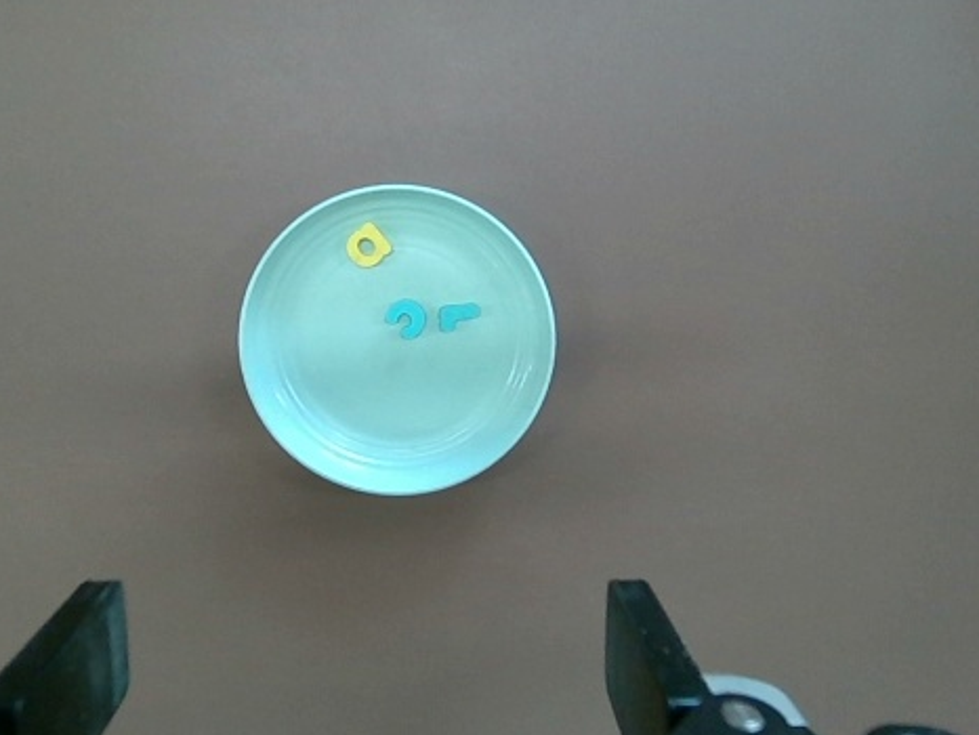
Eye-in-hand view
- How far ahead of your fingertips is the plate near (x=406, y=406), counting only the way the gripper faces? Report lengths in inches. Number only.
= 14.4
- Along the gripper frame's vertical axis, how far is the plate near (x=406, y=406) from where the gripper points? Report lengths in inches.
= 1.8 down
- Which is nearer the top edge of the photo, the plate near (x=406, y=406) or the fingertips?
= the plate near (x=406, y=406)
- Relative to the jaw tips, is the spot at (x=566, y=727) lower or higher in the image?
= lower
